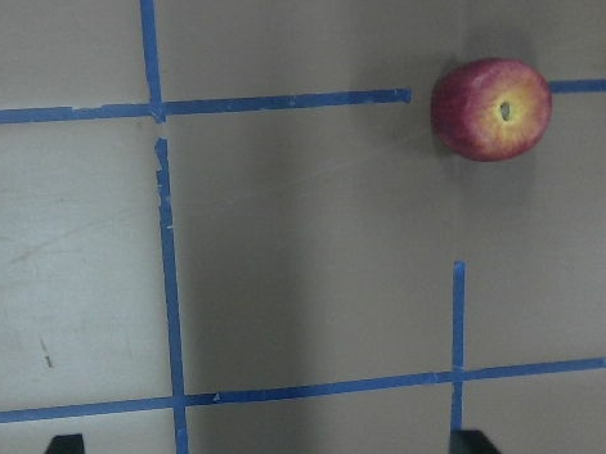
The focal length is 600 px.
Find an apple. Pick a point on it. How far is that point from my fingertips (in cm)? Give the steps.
Where the fingertips would meet: pixel (263, 445), depth ≈ 16.0 cm
Apple: pixel (492, 100), depth ≈ 41.1 cm
Forward = object depth - fingertip depth = 41.1 - 16.0 = 25.1 cm
Right of the fingertips ≈ 17.7 cm
Down from the fingertips ≈ -14.7 cm
Straight-line distance = √(forward² + right² + down²) = √(25.1² + 17.7² + (-14.7)²) = 34.0 cm
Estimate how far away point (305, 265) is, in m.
0.484
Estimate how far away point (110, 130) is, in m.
0.451
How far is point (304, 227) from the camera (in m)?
0.478
